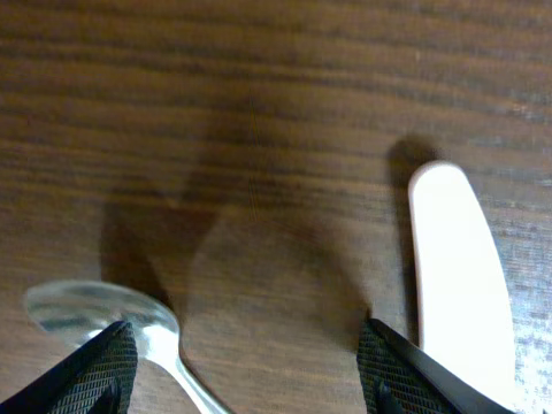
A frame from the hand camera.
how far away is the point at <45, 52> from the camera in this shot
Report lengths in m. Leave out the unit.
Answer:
0.080
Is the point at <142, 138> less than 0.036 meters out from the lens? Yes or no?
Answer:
No.
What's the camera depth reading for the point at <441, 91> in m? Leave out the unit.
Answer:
0.080
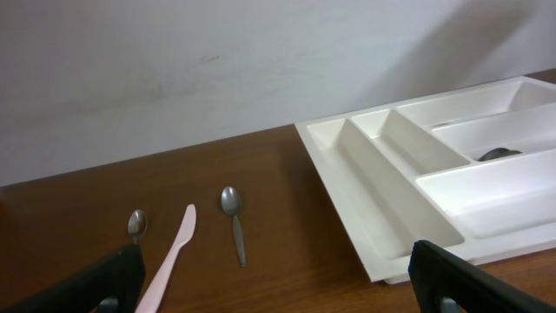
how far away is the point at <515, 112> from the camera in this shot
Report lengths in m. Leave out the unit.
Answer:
0.418
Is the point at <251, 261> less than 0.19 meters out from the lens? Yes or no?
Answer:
No.
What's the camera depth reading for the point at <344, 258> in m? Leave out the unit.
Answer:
0.297
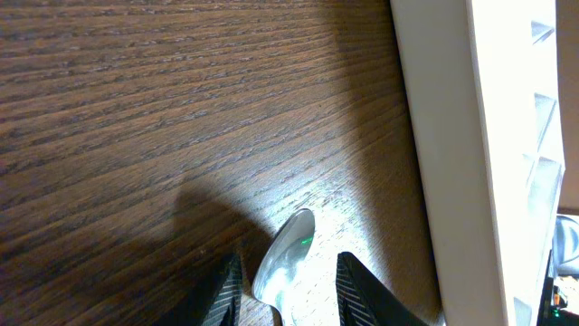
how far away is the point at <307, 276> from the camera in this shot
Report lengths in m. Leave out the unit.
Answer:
0.125
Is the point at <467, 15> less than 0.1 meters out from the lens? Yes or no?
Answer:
No.
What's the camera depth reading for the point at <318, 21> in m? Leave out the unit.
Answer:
0.131
